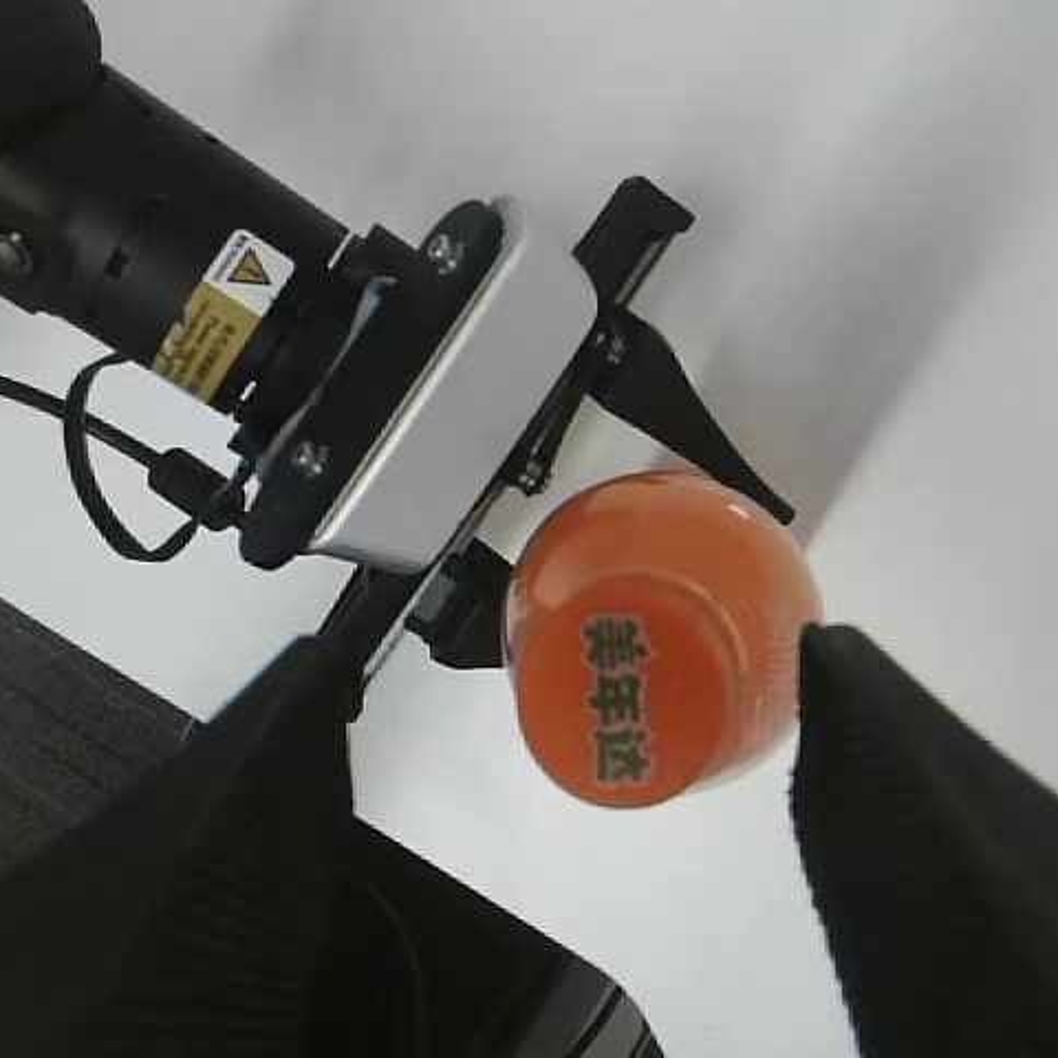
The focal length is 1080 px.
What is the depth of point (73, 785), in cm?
122.8
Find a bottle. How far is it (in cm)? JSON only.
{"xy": [660, 600], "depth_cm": 14.3}
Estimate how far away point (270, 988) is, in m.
0.094
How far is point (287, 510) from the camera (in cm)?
19.5
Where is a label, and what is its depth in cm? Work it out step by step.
Pixel: (250, 274)
Edges: (177, 384), (268, 244)
Apparent size = √((268 - 177)² + (384 - 244)²) = 167 px
True size ≈ 4.0 cm
Depth = focal length · true size / apparent size = 1080 · 4.0 / 167 = 25.9 cm
